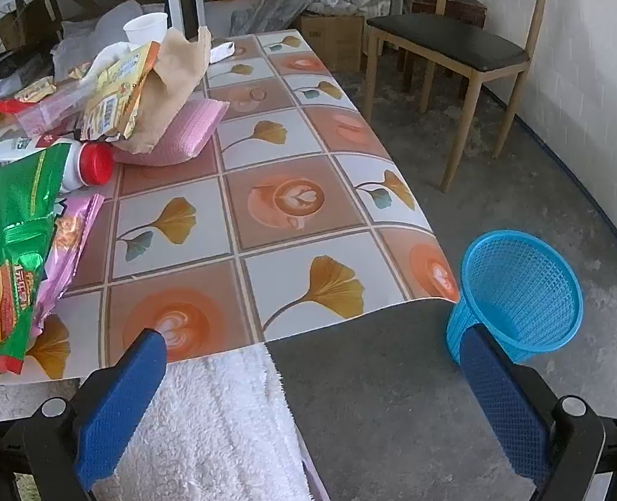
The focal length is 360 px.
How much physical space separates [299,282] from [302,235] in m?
0.04

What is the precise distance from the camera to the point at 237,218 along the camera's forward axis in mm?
275

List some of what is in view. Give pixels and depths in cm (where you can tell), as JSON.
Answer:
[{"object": "red cap", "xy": [96, 164], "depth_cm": 27.9}, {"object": "pink wrapper", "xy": [70, 244], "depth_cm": 21.4}, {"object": "blue mesh bin", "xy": [520, 296]}]

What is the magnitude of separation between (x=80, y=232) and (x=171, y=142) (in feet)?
0.38

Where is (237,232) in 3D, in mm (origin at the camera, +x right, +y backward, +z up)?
(-52, -265, 13)

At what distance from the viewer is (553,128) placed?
1.11 metres

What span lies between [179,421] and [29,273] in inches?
5.57

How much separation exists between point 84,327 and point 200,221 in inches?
4.76

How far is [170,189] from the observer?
0.30 meters

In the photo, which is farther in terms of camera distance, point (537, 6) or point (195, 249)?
point (537, 6)

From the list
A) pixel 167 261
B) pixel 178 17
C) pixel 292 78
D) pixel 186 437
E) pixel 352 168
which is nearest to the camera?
pixel 186 437

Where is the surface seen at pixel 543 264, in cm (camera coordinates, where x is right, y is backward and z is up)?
(46.8, -61.4, -3.2)

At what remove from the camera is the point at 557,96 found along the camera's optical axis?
1032 millimetres

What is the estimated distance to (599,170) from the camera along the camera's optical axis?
0.93m

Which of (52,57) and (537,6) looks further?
(52,57)

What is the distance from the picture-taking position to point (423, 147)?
116.5cm

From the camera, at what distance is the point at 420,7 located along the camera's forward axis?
110.7 cm

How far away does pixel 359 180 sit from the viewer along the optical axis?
12.11 inches
